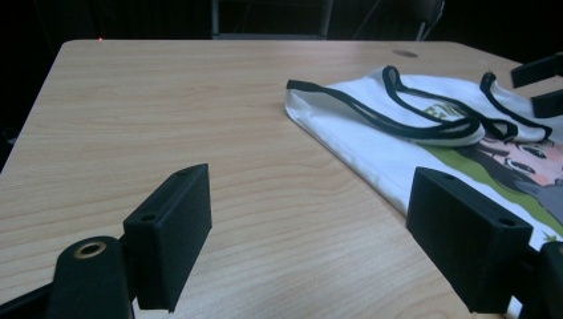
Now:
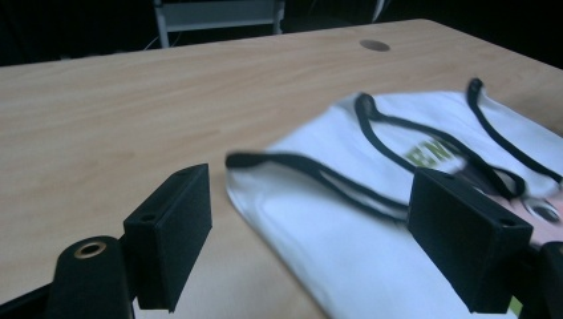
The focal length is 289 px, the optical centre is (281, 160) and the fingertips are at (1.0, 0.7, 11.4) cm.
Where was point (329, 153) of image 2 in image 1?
[361, 98]
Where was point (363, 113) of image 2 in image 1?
[389, 82]
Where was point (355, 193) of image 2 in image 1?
[377, 118]
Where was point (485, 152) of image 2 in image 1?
[487, 113]
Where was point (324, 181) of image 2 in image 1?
[355, 108]
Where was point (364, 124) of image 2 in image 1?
[390, 88]
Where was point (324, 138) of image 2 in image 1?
[357, 90]
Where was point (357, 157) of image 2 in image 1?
[382, 104]
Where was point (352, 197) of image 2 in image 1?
[376, 119]
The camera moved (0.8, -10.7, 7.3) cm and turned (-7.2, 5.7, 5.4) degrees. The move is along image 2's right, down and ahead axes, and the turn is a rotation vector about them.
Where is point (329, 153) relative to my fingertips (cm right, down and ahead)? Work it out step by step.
Same point in image 1: (361, 98)
Lens distortion: small
Without the rotation = (361, 98) rotated by (7.2, -5.7, -5.4) degrees = (325, 54)
Shift in y = 54 − 153 = -99 px
Pixels from centre = 54 − 160 = -106 px
Depth = (focal length × move down − pixels from centre × move ahead) ÷ shift = (289 × (-10.7) − (-106) × 7.3) ÷ (-99) = (-3092.3 − (-773.8)) ÷ (-99) = -2318.5 ÷ (-99) = 23.4 cm
Right of the camera = (x − centre x) × depth ÷ focal length = (329 − 281) × 23.4 ÷ 289 = 3.9 cm
Down from the camera = (y − centre y) × depth ÷ focal length = (153 − 160) × 23.4 ÷ 289 = -0.6 cm
Offset = (right, down, depth) − fingertips = (3.9, -0.6, 23.4) − (1.0, 0.7, 11.4) = (2.9, -1.3, 12.0) cm
If I closed now, would that point be between the fingertips? no
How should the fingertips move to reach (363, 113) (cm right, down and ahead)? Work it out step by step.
Same point in image 1: (389, 82)
Lens distortion: small
Without the rotation = (389, 82) rotated by (7.2, -5.7, -5.4) degrees = (352, 36)
Shift in y = 36 − 113 = -77 px
Pixels from centre = 36 − 160 = -124 px
Depth = (focal length × move down − pixels from centre × move ahead) ÷ shift = (289 × (-10.7) − (-124) × 7.3) ÷ (-77) = (-3092.3 − (-905.2)) ÷ (-77) = -2187.1 ÷ (-77) = 28.4 cm
Right of the camera = (x − centre x) × depth ÷ focal length = (363 − 281) × 28.4 ÷ 289 = 8.1 cm
Down from the camera = (y − centre y) × depth ÷ focal length = (113 − 160) × 28.4 ÷ 289 = -4.6 cm
Offset = (right, down, depth) − fingertips = (8.1, -4.6, 28.4) − (1.0, 0.7, 11.4) = (7.1, -5.3, 17.0) cm
If I closed now, would that point be between the fingertips? no
